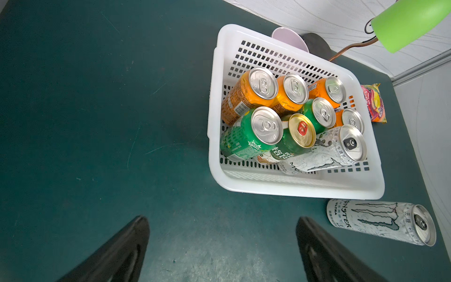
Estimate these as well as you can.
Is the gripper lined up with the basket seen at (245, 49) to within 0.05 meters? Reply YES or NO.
NO
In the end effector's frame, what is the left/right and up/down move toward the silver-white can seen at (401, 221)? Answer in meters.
0.28 right; 0.13 down
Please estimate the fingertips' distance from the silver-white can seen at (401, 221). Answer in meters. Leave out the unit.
0.32
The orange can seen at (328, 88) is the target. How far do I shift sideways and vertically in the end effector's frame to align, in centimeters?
20 right; 3 up
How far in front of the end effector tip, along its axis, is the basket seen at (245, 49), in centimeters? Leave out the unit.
29
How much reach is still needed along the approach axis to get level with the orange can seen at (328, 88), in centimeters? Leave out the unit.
24
